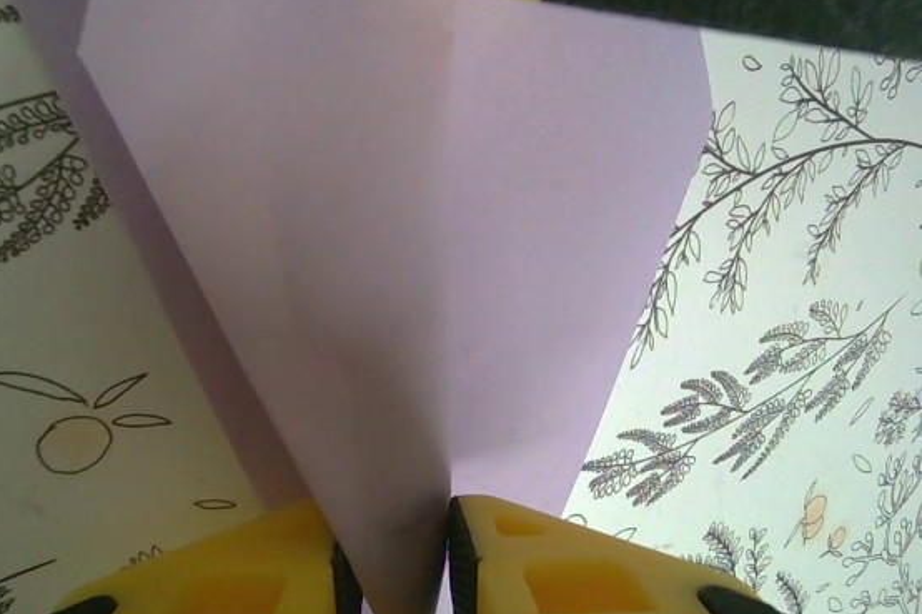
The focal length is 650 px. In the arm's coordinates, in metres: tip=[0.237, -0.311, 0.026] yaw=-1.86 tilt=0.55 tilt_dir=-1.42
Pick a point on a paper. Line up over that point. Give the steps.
Paper: pixel (416, 180)
Spot straight below the gripper: (407, 522)
Offset right in the picture ≈ 0.008 m
Offset up in the picture ≈ 0.048 m
Picture right, in the arm's axes = (cos(yaw), sin(yaw)) = (cos(-1.86), sin(-1.86)) = (-0.285, -0.958)
Picture up, in the arm's axes = (-sin(yaw), cos(yaw)) = (0.958, -0.285)
Move = offset right · picture right + offset up · picture up = 0.008 · (-0.285, -0.958) + 0.048 · (0.958, -0.285) = (0.044, -0.021) m
New position = tip + move = (0.237, -0.311) + (0.044, -0.021) = (0.281, -0.332) m
Length of the move = √(0.044² + (-0.021)²) = 0.049 m
Lined up before the move (within 0.02 m)? 0.049 ≥ 0.02, so no
